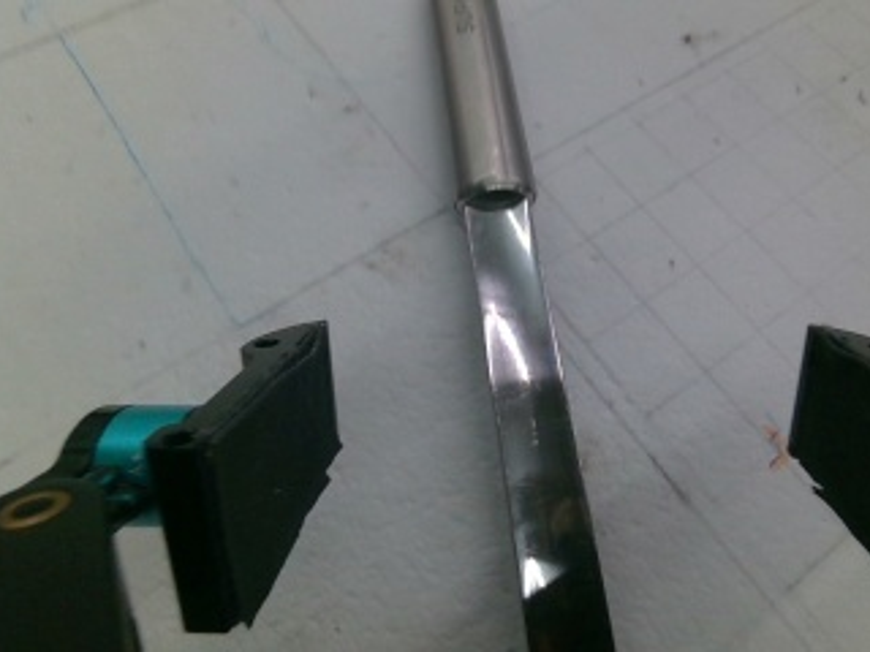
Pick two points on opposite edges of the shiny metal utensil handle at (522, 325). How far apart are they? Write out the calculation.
True size ~ 1.6 cm
Opposite edges: (485, 332), (549, 321)
Apparent size = sqrt((549 - 485)**2 + (332 - 321)**2) = 65 px
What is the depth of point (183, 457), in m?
0.064
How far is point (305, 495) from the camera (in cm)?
8.8
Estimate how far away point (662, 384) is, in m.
0.148
